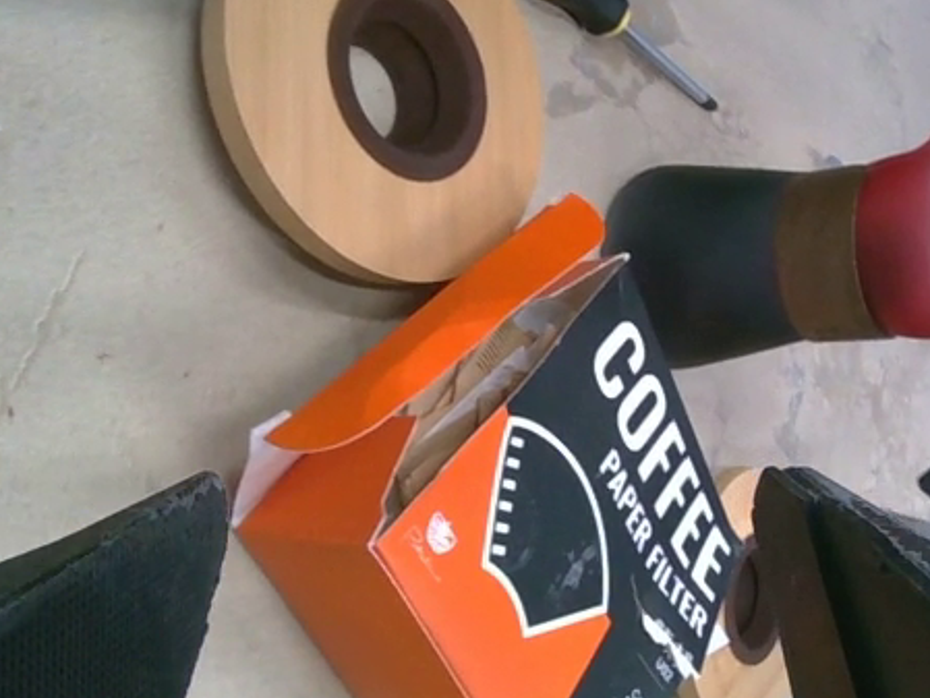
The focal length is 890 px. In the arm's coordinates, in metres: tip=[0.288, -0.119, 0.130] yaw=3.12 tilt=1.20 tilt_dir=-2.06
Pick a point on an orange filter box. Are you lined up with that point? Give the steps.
Orange filter box: pixel (483, 525)
Spot straight below the gripper: (159, 471)
Error right in the picture ≈ 0.061 m
Error up in the picture ≈ -0.013 m
Picture right, in the arm's axes = (cos(yaw), sin(yaw)) = (cos(3.12), sin(3.12)) = (-1.000, 0.022)
Picture up, in the arm's axes = (-sin(yaw), cos(yaw)) = (-0.022, -1.000)
Move = error right × picture right + error up × picture up = 0.061 × (-1.000, 0.022) + (-0.013) × (-0.022, -1.000) = (-0.061, 0.014) m
Target = tip + move = (0.288, -0.119) + (-0.061, 0.014) = (0.227, -0.105) m
Distance to move = √((-0.061)² + 0.014²) = 0.063 m
Lined up (within 0.02 m)? 0.063 ≥ 0.02, so no
